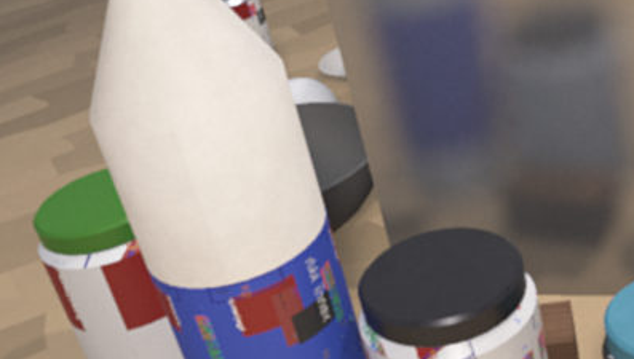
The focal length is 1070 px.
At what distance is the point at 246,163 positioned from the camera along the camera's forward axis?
0.461 m

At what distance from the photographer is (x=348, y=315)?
20.92 inches

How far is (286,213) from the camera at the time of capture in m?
0.481

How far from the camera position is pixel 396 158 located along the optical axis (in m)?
0.660

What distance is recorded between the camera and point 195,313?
49.6 cm

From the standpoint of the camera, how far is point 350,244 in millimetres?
787

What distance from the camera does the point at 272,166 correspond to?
470 millimetres
